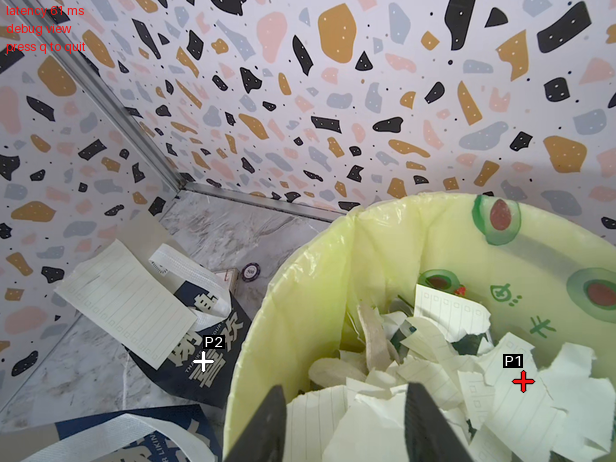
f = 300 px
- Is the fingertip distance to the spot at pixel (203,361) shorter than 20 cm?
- No
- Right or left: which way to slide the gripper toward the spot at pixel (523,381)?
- Right
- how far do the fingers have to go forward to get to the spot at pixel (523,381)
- 9.4 cm
